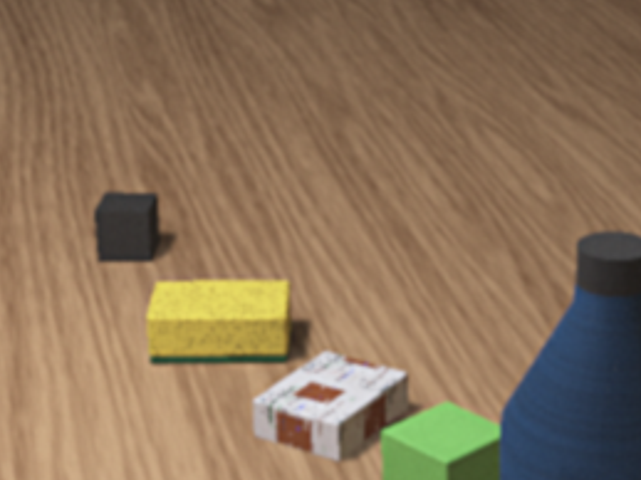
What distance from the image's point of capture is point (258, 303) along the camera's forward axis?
53.72 inches

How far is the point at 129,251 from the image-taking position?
5.039 ft

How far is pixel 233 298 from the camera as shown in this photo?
1.37m

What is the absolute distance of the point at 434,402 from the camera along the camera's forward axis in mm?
1295

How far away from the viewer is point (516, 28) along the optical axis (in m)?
2.15

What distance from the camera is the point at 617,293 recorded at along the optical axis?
732 millimetres

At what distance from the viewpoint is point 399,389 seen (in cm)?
127.0
